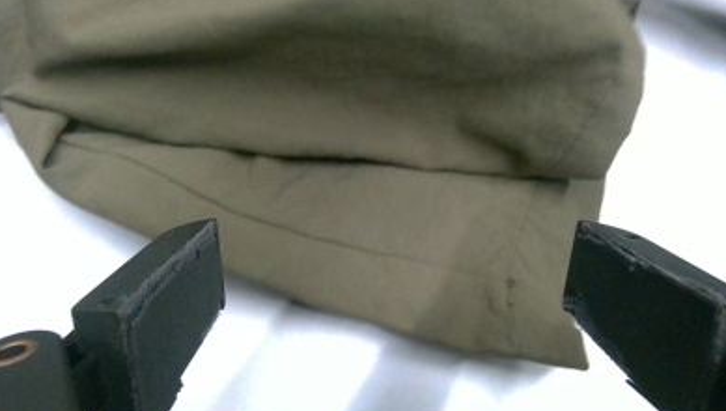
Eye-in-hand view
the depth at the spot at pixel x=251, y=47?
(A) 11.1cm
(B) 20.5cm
(A)
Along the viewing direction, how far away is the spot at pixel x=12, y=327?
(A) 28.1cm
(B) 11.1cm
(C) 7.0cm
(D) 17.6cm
(B)
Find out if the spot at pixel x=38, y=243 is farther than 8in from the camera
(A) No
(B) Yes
(A)
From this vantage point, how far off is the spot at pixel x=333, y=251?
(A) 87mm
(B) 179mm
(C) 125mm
(C)
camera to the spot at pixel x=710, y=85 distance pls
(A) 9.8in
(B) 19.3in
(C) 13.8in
(A)
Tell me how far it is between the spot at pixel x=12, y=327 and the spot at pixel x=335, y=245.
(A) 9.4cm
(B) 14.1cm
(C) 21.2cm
(A)
